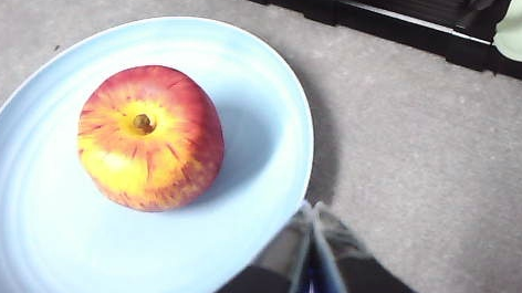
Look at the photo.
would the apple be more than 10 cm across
No
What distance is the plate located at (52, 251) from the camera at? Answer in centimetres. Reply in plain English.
The camera is 27.8 cm from the plate located at (52, 251).
